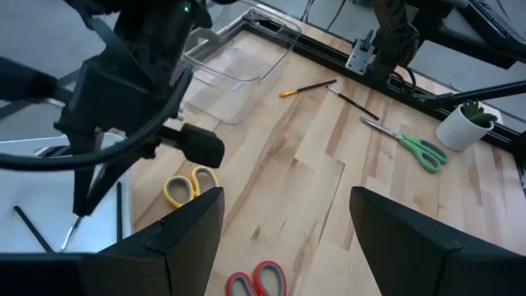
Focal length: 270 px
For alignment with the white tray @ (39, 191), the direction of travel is left.
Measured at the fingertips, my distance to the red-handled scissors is 25.7 cm.
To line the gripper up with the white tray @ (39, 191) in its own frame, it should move 29.3 cm left and 10.5 cm down.
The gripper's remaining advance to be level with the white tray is 19.4 cm.
